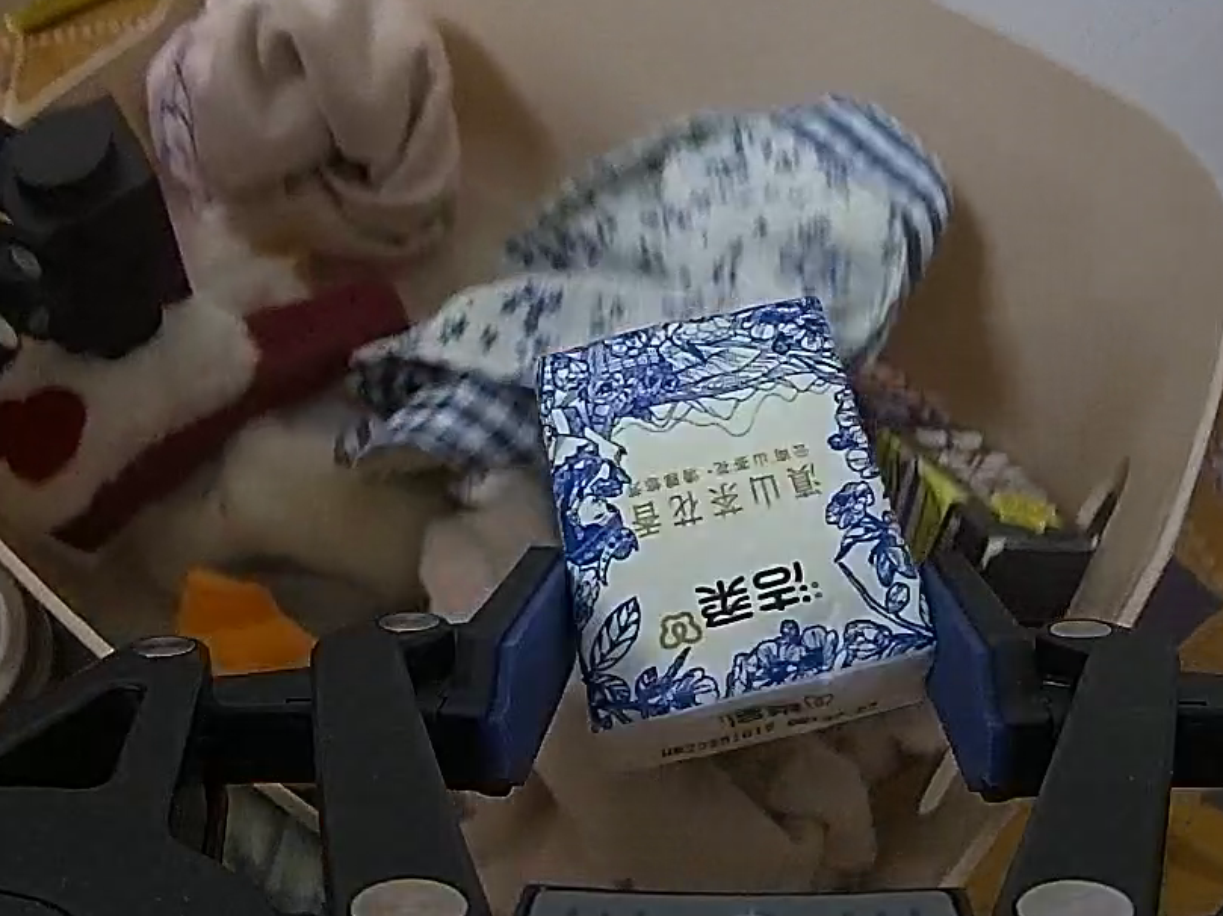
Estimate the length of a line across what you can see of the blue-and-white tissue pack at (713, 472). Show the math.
Actual span ≈ 5.4 cm
Opposite edges: (679, 321), (774, 738)
Apparent span = √((774 − 679)² + (738 − 321)²) = 428 px
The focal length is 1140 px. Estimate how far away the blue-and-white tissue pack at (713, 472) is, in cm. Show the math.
Depth = focal length × actual span / apparent span = 1140 × 5.4 / 428 = 14.4 cm
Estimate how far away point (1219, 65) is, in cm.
32.4
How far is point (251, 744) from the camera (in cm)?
8.4
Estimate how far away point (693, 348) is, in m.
0.14
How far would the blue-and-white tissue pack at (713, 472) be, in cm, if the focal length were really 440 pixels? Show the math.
Depth = focal length × actual span / apparent span = 440 × 5.4 / 428 = 5.6 cm
